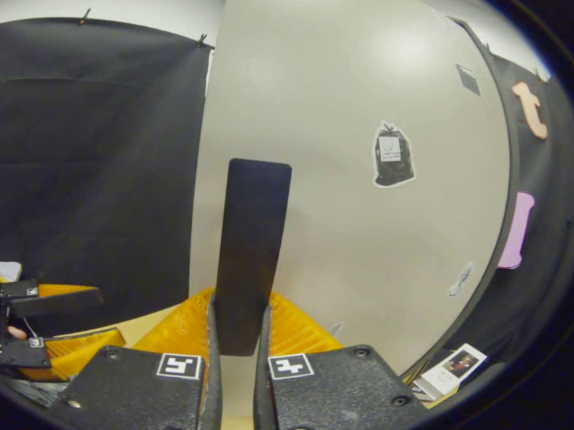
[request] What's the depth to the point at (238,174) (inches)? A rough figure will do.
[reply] I'd say 4 in.
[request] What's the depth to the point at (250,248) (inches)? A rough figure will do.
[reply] I'd say 5 in.
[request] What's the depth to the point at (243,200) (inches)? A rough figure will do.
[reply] I'd say 4 in.
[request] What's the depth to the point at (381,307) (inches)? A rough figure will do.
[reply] I'd say 6 in.
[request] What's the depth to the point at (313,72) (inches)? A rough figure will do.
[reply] I'd say 6 in.
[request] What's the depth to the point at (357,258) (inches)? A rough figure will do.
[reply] I'd say 6 in.
